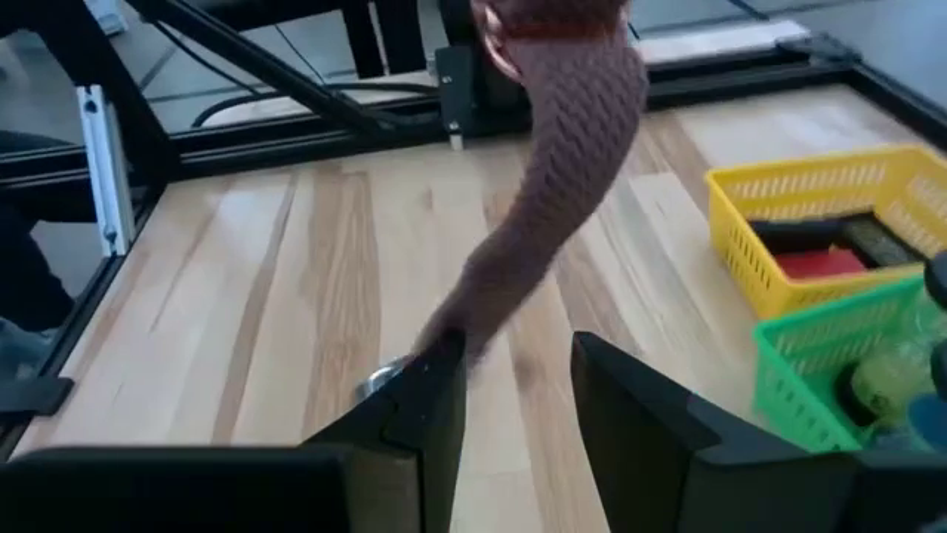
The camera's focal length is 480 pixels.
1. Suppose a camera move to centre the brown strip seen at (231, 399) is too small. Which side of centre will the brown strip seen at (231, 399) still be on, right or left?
Left.
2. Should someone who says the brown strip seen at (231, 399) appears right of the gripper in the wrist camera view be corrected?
Yes.
